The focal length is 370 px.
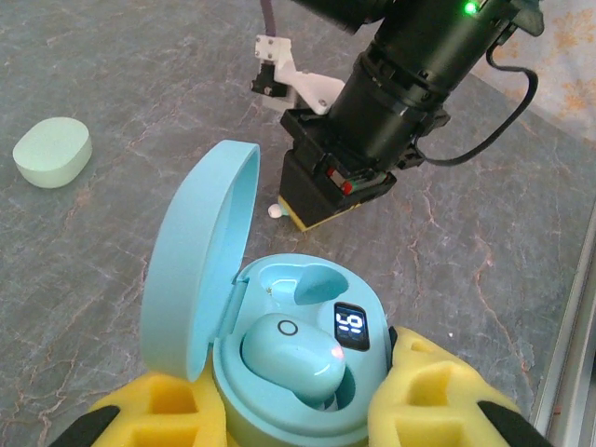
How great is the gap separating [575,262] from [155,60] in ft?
1.62

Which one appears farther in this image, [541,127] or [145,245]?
[541,127]

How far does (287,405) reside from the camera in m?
0.07

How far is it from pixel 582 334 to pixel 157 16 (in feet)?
1.86

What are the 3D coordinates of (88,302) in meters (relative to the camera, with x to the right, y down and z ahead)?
(-0.134, 0.051, 0.238)

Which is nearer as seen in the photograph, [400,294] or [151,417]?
[151,417]

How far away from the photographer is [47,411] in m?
0.20

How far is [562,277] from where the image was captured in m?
0.36

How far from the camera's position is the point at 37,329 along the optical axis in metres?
0.22

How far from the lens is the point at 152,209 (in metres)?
0.29

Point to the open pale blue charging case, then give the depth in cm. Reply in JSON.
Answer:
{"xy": [265, 411], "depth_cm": 6.4}

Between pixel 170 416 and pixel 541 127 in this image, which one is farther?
pixel 541 127

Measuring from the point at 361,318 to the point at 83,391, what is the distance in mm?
196

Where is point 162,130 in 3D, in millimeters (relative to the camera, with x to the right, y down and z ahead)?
(-122, -87, 340)

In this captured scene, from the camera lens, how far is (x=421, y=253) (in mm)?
332

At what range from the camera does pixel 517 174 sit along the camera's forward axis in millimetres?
444

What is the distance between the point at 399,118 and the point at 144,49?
0.32 metres

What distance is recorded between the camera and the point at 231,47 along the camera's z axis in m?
0.45
